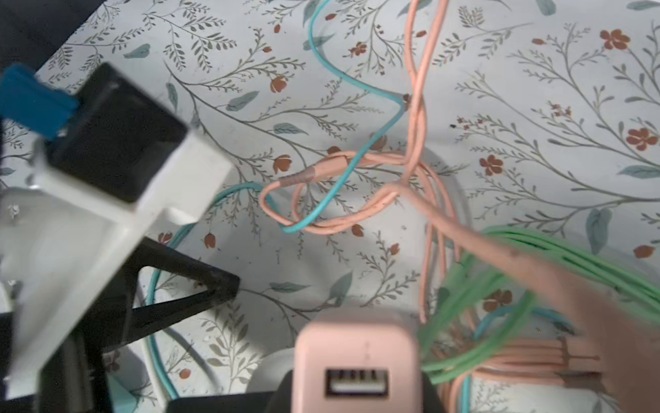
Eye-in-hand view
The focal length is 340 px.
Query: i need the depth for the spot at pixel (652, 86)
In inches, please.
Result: 8.0 inches
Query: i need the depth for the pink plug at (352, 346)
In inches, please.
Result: 2.7 inches
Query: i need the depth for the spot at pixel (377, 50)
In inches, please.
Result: 10.9 inches
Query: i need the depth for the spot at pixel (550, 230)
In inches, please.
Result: 7.6 inches
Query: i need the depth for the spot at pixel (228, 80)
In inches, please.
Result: 12.4 inches
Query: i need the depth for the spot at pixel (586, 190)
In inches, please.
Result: 7.7 inches
